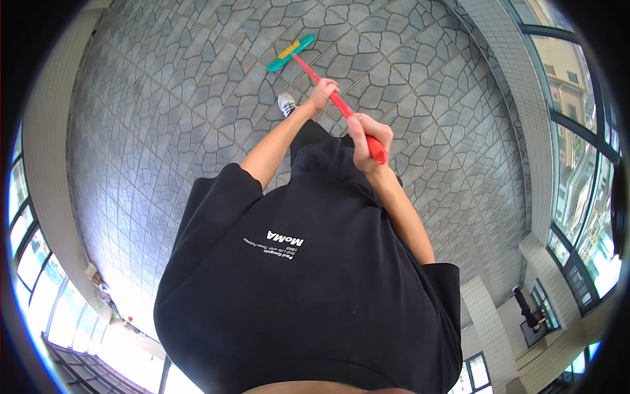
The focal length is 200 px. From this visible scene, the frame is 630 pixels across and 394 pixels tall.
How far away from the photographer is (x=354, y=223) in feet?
0.992

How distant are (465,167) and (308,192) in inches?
71.67

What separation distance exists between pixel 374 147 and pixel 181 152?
1709mm

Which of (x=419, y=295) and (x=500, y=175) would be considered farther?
(x=500, y=175)

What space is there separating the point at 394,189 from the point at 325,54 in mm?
1175

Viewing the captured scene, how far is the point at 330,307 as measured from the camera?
0.176 m

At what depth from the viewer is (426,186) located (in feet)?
5.291

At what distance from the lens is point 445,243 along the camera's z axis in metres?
2.013

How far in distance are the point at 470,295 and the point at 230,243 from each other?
3.480 metres

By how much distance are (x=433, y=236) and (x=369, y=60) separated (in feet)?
6.014

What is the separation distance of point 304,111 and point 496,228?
9.495 feet

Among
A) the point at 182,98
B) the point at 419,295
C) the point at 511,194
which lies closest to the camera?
the point at 419,295

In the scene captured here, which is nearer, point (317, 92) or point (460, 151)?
point (317, 92)

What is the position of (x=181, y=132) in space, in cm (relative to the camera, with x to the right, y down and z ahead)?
(-112.6, -61.7, 127.5)

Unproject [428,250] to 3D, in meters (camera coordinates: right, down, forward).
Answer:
(0.227, 0.088, 0.374)

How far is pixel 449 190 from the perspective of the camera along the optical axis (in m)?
1.629

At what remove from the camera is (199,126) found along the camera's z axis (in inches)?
50.32

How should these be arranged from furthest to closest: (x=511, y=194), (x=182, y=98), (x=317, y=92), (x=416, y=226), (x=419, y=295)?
1. (x=511, y=194)
2. (x=182, y=98)
3. (x=317, y=92)
4. (x=416, y=226)
5. (x=419, y=295)

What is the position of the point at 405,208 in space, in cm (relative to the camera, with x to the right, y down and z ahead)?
(16.4, -0.1, 36.6)

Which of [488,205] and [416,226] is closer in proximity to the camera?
[416,226]

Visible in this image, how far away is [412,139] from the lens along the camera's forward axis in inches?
54.98

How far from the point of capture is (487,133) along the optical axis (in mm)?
1283

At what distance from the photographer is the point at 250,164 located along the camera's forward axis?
14.16 inches
